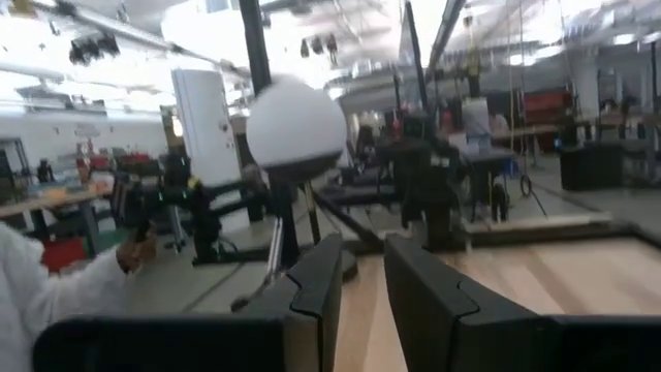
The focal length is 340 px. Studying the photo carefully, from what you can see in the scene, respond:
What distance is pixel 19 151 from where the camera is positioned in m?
3.513

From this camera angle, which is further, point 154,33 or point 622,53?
point 622,53

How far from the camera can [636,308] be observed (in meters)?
0.440

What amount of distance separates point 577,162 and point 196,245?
4505 mm

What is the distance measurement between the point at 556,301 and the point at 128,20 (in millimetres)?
3964

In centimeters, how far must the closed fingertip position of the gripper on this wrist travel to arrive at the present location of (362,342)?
40.0

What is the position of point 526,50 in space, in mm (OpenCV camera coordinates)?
(2554, -1806, 4366)

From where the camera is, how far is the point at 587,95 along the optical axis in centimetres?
419.7

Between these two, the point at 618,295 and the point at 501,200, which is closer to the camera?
the point at 618,295

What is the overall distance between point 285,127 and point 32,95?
4718mm

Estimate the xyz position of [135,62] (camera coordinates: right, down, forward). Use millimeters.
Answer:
(-2403, -1541, 4097)

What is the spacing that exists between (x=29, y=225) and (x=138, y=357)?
4031mm

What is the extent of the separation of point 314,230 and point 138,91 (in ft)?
15.831

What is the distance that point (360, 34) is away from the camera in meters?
4.492

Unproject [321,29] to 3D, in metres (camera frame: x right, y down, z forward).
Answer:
(-0.127, -2.099, 4.437)

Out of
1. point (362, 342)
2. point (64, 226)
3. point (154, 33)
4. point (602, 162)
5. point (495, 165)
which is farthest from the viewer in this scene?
point (602, 162)

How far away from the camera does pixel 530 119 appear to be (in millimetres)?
4500

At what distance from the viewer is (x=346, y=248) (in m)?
0.817

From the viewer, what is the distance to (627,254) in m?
0.593

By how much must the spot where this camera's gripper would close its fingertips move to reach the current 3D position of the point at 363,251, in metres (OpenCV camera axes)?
(0.065, 0.132, 0.689)

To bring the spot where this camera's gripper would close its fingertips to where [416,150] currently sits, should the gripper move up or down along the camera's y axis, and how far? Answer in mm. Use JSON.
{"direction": "up", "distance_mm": 84}

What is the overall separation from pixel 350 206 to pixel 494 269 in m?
0.758

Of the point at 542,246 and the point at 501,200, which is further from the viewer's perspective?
the point at 501,200

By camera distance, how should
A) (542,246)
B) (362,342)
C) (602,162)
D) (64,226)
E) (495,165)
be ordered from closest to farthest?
(362,342) < (542,246) < (495,165) < (64,226) < (602,162)

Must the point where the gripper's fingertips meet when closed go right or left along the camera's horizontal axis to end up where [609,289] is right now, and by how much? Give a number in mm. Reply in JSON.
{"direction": "right", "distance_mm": 402}

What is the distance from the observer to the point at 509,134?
4.639 meters

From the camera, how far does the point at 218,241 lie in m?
0.925
